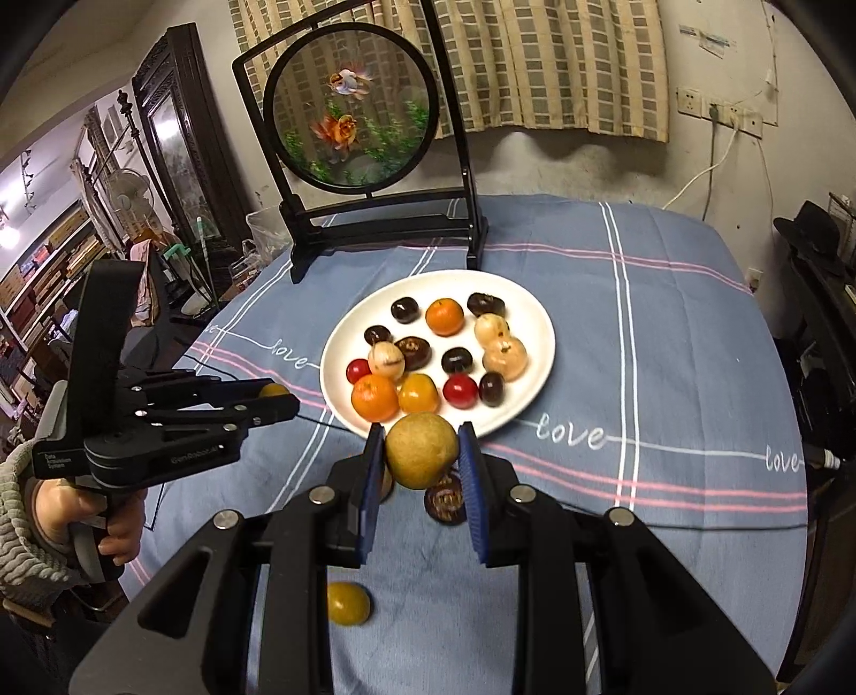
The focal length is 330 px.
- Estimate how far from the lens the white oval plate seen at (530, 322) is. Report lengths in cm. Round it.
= 35
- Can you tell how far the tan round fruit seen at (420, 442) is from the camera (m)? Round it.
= 0.11
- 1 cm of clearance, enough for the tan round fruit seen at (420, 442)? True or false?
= False
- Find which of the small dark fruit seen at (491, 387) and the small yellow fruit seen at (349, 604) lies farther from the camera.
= small dark fruit
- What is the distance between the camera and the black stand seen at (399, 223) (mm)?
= 532
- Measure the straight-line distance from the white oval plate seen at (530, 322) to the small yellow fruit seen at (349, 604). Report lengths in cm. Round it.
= 33
